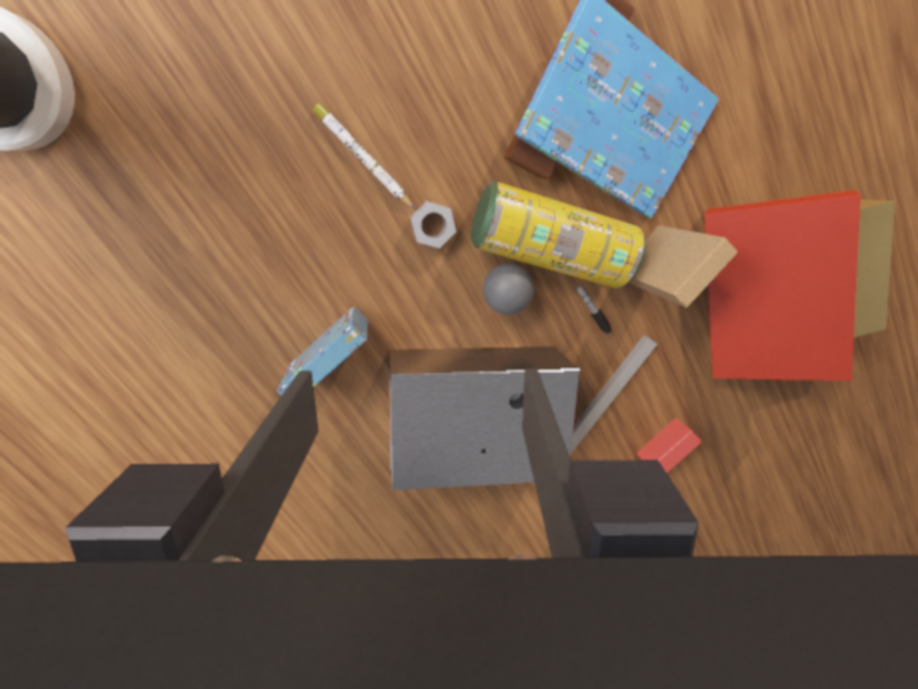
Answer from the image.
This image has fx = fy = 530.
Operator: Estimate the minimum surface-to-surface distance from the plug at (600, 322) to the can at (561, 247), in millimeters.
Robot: 13
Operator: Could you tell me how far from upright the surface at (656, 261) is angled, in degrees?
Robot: 0
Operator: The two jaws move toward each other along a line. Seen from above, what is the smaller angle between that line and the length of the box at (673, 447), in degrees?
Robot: 44
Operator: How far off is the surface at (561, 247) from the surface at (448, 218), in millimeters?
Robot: 92
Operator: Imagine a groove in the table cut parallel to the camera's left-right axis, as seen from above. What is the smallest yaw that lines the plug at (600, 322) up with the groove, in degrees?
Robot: 54
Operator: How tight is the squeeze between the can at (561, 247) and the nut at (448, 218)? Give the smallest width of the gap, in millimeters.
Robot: 13
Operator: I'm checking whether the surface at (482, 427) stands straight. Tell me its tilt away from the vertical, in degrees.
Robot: 90
